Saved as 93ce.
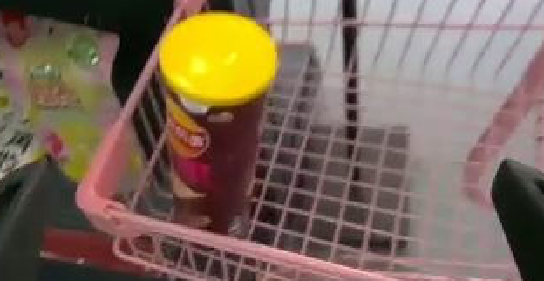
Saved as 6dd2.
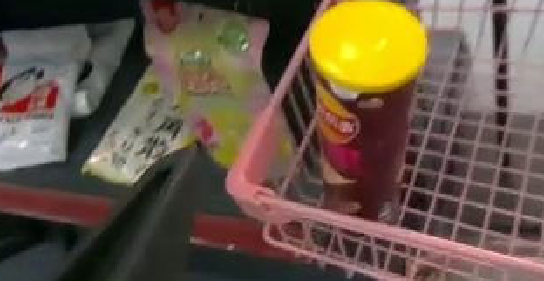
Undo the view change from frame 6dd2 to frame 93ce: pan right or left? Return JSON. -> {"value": "left"}
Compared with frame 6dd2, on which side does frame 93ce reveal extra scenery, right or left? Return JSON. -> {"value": "right"}
